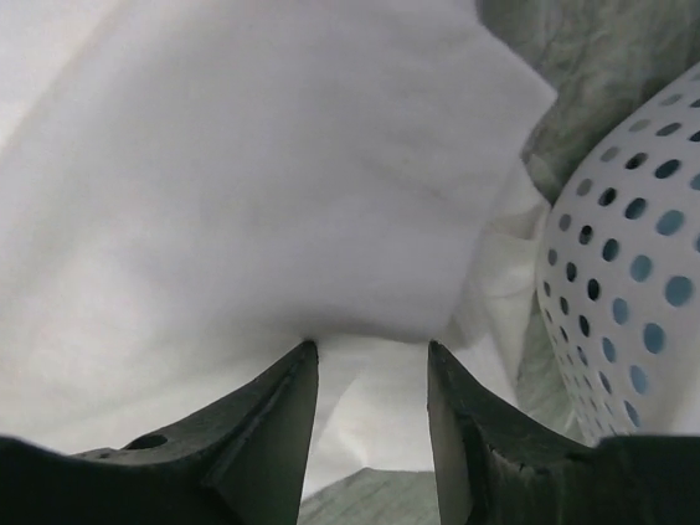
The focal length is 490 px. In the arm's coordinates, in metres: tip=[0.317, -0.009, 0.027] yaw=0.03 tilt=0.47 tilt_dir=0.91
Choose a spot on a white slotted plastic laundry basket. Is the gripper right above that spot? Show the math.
White slotted plastic laundry basket: pixel (658, 255)
Spot straight below the gripper: (361, 335)
Offset right in the picture ≈ 0.055 m
Offset up in the picture ≈ 0.044 m
Picture right, in the arm's axes = (cos(yaw), sin(yaw)) = (cos(0.03), sin(0.03)) = (1.000, 0.030)
Picture up, in the arm's axes = (-sin(yaw), cos(yaw)) = (-0.030, 1.000)
Move = offset right · picture right + offset up · picture up = 0.055 · (1.000, 0.030) + 0.044 · (-0.030, 1.000) = (0.054, 0.046) m
New position = tip + move = (0.317, -0.009) + (0.054, 0.046) = (0.371, 0.037) m
Distance to move = √(0.054² + 0.046²) = 0.071 m
Lined up (within 0.02 m)? 0.071 ≥ 0.02, so no
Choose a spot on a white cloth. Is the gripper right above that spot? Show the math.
White cloth: pixel (242, 179)
Spot straight below the gripper: (361, 335)
Offset right in the picture ≈ -0.029 m
Offset up in the picture ≈ 0.054 m
Picture right, in the arm's axes = (cos(yaw), sin(yaw)) = (cos(0.03), sin(0.03)) = (1.000, 0.030)
Picture up, in the arm's axes = (-sin(yaw), cos(yaw)) = (-0.030, 1.000)
Move = offset right · picture right + offset up · picture up = -0.029 · (1.000, 0.030) + 0.054 · (-0.030, 1.000) = (-0.031, 0.053) m
New position = tip + move = (0.317, -0.009) + (-0.031, 0.053) = (0.286, 0.044) m
Distance to move = √((-0.031)² + 0.053²) = 0.061 m
Lined up (within 0.02 m)? 0.061 ≥ 0.02, so no
